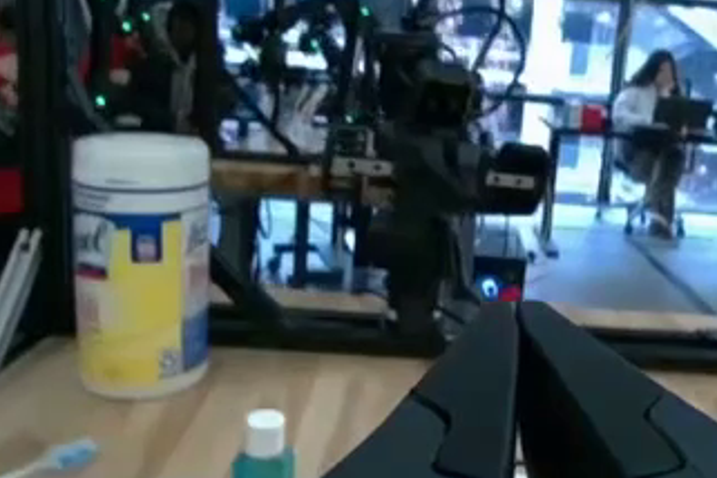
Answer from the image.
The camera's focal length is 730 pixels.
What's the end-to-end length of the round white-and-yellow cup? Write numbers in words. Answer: Two hundred fourteen millimetres.
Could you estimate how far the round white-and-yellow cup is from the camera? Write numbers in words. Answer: Five hundred seventy-four millimetres.
